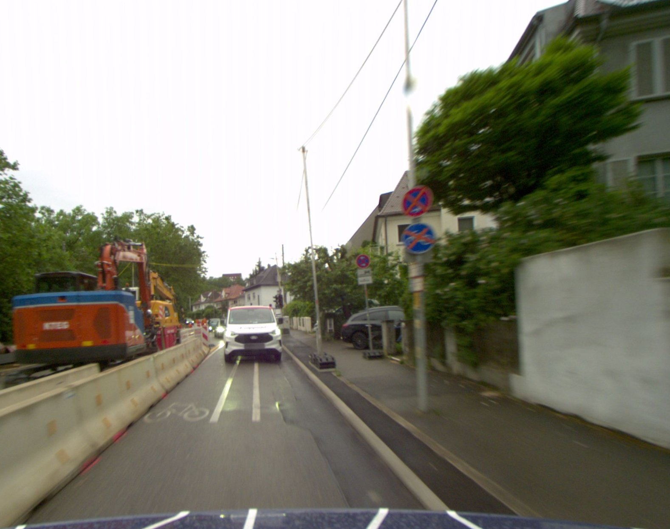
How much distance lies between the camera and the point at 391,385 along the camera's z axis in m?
7.81

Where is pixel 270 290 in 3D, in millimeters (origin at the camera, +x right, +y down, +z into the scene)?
(-13422, 5182, 77338)

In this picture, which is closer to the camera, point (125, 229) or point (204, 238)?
point (125, 229)

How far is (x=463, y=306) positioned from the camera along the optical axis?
680cm

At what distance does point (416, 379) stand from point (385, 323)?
534 centimetres

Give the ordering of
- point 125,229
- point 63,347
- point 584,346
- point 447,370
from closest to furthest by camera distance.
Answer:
point 584,346 → point 63,347 → point 447,370 → point 125,229

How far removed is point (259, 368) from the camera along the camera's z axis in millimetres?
11131

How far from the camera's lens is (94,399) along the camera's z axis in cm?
418

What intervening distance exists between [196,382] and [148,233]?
3905 cm

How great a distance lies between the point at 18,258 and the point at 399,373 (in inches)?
673

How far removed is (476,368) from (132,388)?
226 inches

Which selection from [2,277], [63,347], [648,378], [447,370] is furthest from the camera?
[2,277]

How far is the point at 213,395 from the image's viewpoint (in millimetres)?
7559

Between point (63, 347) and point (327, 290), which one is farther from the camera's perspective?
point (327, 290)

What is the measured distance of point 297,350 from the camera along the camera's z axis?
54.4 feet

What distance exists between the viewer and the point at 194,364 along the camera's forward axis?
11.2 meters

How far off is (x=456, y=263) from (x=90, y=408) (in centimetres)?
615

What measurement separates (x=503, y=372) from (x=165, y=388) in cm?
610

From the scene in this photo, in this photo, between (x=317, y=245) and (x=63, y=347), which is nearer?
(x=63, y=347)

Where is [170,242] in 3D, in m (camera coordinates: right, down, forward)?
(-23.24, -3.26, 51.55)

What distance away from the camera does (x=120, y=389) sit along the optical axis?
511cm

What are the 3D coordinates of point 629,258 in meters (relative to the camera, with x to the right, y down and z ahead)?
(2.73, -0.01, 4.45)

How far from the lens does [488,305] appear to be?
6.90m
